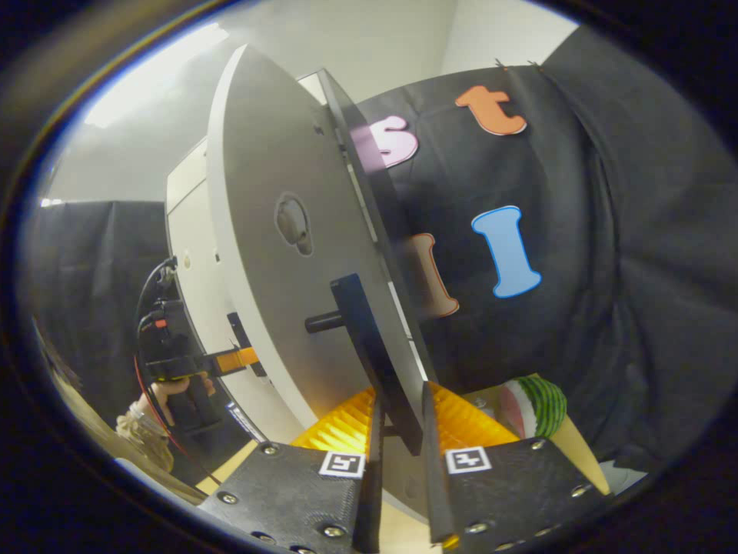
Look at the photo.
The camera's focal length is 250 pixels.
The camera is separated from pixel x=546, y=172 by 50 cm.
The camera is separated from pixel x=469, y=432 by 8 cm.
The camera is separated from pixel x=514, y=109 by 51 cm.
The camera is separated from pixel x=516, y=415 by 37 cm.
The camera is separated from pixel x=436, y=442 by 7 cm.
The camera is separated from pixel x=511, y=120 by 52 cm.
